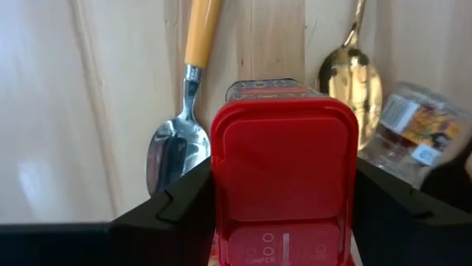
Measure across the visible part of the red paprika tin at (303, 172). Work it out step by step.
Real size ≈ 4.4 cm
Edge pixels: (213, 172), (354, 172)
Apparent size = 354 − 213 = 141 px
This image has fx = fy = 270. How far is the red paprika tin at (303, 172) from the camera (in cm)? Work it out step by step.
Distance from the camera = focal length × real size / apparent size = 270 × 4.4 / 141 = 8.4 cm
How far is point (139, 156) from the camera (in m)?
0.19
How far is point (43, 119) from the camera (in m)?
0.18
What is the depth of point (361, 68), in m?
0.16
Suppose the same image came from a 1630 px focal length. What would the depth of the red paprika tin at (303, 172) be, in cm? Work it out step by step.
Distance from the camera = focal length × real size / apparent size = 1630 × 4.4 / 141 = 50.9 cm
